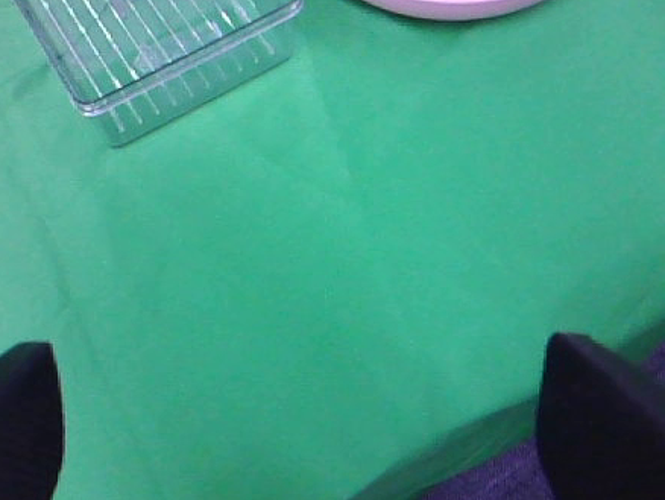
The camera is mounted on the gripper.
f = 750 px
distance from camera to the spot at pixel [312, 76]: 43.1 centimeters.
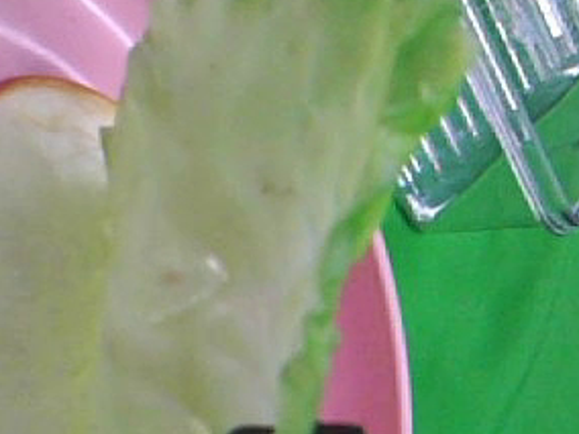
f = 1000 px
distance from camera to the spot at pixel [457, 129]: 25.5 centimeters.
